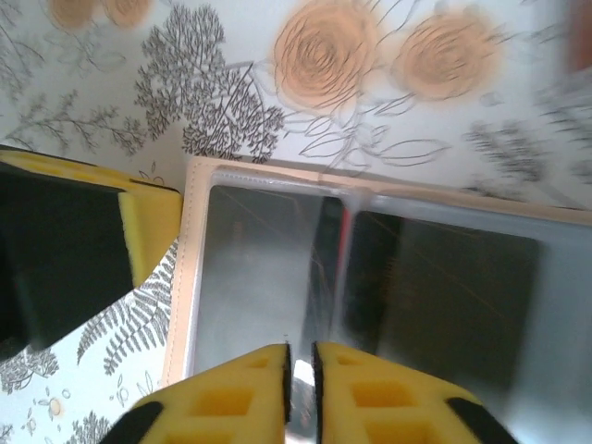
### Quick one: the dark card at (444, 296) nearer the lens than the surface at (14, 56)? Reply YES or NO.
YES

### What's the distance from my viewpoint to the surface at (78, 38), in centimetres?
Its depth is about 18.3 cm.

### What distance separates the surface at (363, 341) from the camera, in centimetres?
The camera is 11.9 cm from the surface at (363, 341).

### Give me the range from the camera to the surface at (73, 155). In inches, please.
Roughly 7.4 in.

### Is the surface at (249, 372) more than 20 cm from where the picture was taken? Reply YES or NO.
NO

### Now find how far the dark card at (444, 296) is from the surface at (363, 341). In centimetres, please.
About 3.0 cm, straight-line.

